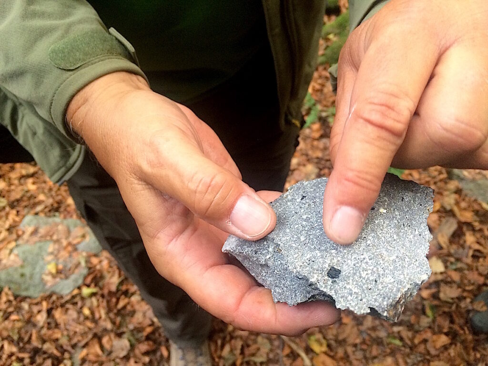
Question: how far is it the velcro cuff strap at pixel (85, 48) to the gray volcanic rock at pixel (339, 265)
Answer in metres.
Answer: 0.178 m.

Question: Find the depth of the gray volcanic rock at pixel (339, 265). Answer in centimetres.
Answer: 31.9 cm.

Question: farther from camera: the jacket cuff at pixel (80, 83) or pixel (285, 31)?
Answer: Pixel (285, 31).

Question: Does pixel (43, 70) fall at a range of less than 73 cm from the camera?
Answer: Yes.

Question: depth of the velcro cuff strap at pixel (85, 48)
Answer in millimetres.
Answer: 323 mm.

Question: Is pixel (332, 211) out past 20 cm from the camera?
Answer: Yes.

